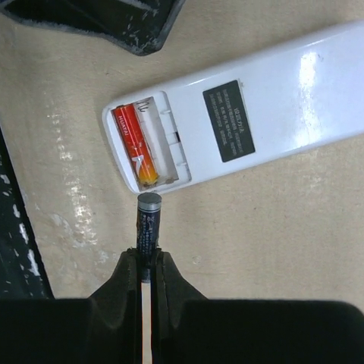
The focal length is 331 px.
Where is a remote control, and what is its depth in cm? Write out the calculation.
Location: (272, 98)
Edges: (233, 61), (267, 161)
Apparent size = √((267 − 233)² + (161 − 61)²) = 106 px
Actual size ≈ 5.2 cm
Depth = focal length × actual size ÷ apparent size = 331 × 5.2 ÷ 106 = 16.2 cm
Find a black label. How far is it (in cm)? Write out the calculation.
Location: (229, 110)
Edges: (219, 86), (239, 157)
Apparent size = √((239 − 219)² + (157 − 86)²) = 74 px
Actual size ≈ 3.6 cm
Depth = focal length × actual size ÷ apparent size = 331 × 3.6 ÷ 74 = 16.1 cm
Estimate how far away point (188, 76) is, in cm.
15.4
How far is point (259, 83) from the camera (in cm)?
15.3
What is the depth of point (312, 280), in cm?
21.5
